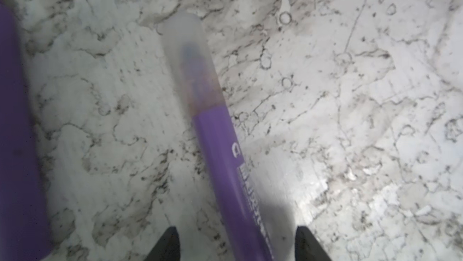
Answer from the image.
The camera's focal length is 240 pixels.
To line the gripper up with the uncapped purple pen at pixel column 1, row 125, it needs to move 0.09 meters to the left.
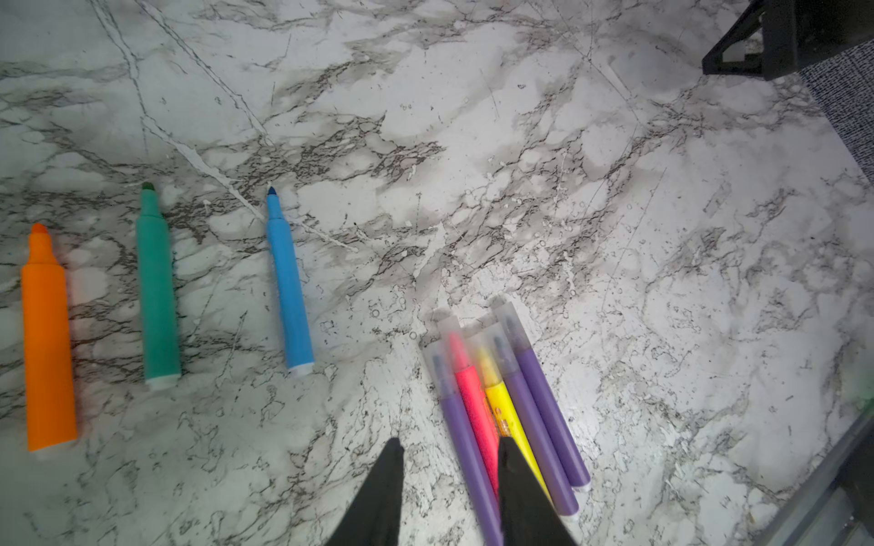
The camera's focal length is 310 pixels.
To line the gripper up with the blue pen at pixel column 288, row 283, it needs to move 0.10 meters to the left.
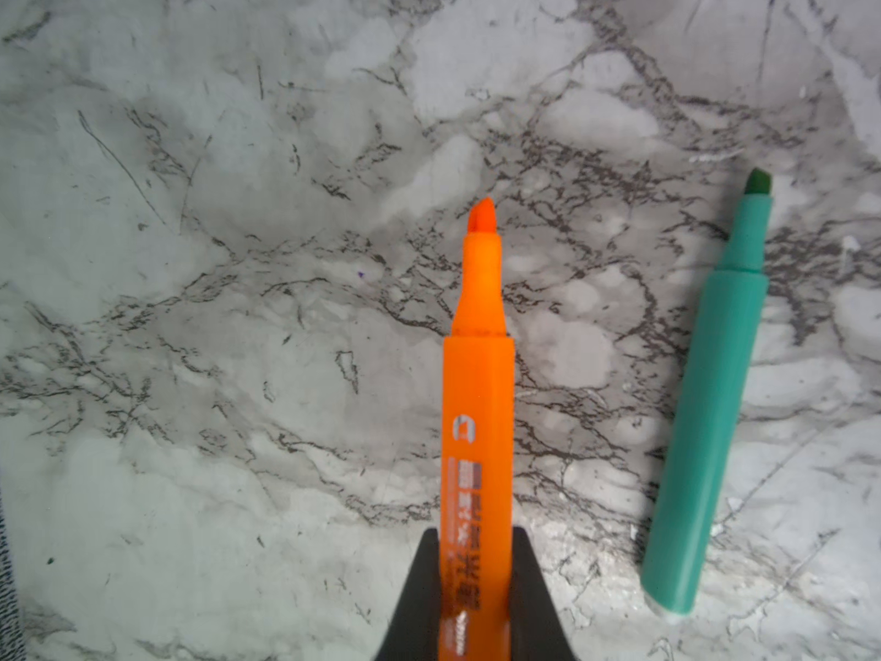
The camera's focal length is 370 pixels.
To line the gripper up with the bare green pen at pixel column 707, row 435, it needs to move 0.07 meters to the right.
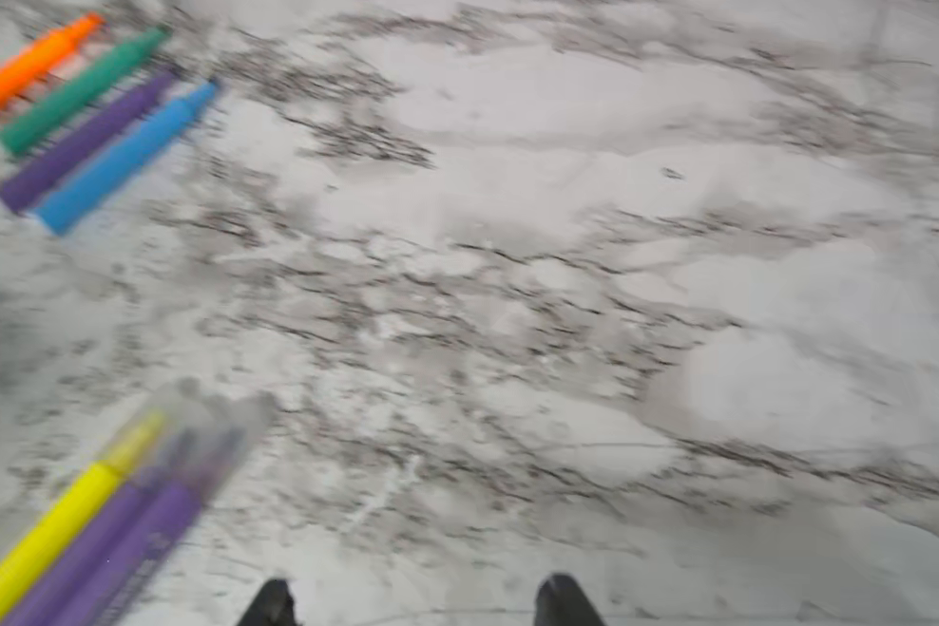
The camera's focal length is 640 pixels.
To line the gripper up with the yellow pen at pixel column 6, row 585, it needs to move 0.14 meters to the left.
